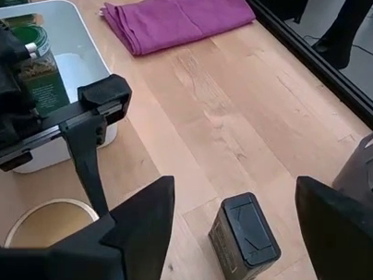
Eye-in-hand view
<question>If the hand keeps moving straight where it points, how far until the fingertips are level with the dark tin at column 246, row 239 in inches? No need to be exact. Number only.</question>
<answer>4</answer>
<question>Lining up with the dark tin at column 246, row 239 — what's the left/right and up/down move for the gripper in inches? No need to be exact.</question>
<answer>1 to the right, 4 down</answer>
